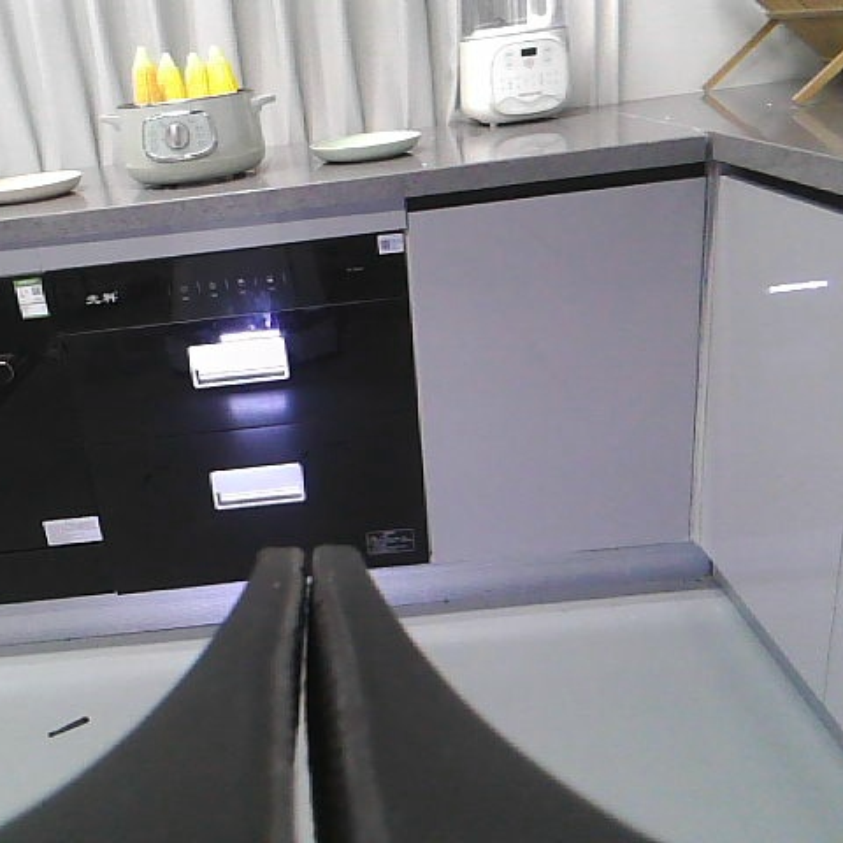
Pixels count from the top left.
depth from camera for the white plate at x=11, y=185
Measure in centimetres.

160.6 centimetres

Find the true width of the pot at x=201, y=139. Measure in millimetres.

128 millimetres

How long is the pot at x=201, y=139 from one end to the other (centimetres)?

24.6 centimetres

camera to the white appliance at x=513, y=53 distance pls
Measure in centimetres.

166.8 centimetres

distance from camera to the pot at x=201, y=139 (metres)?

1.415 metres

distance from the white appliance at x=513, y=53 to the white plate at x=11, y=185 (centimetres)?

97.4 centimetres

